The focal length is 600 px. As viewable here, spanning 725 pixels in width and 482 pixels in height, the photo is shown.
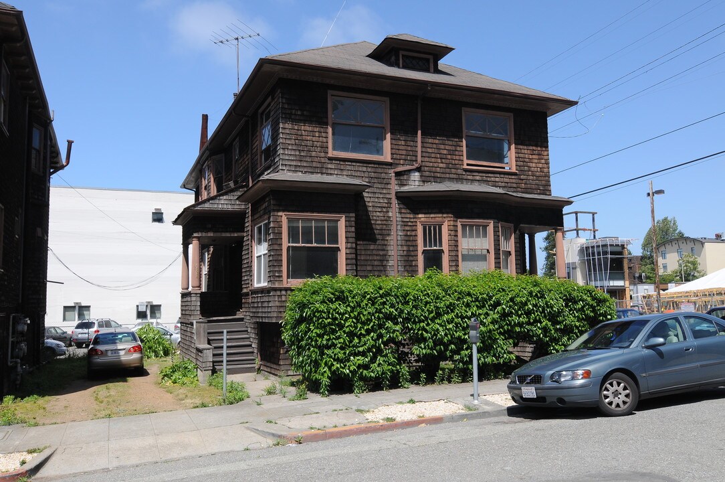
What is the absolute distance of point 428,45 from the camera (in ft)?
59.0

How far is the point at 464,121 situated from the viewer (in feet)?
58.4

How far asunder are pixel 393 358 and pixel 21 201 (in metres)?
11.9

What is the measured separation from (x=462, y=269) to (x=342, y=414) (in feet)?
24.0

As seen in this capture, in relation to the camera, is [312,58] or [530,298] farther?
[312,58]

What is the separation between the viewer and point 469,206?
1662 centimetres

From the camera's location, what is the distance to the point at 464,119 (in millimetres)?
17812

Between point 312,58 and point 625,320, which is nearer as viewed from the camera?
point 625,320

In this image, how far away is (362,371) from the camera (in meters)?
12.0

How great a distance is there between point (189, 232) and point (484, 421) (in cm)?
1279

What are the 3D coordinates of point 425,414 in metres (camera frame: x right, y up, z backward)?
(1.04, -2.84, -9.91)

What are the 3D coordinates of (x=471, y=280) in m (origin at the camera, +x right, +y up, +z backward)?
(2.43, -0.89, -13.48)

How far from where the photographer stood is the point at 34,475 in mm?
7484

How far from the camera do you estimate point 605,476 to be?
596 cm

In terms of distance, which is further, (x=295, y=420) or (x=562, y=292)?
(x=562, y=292)

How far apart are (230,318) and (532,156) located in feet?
34.2

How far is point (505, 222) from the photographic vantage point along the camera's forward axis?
1738 cm

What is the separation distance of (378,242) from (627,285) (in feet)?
145

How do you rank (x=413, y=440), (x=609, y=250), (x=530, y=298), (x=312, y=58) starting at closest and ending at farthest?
(x=413, y=440)
(x=530, y=298)
(x=312, y=58)
(x=609, y=250)

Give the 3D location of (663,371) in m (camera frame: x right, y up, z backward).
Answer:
(4.65, -2.02, -9.33)

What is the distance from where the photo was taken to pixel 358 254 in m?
16.0

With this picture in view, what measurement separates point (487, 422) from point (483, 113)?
11029 millimetres

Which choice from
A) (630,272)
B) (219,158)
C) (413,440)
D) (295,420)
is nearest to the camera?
(413,440)
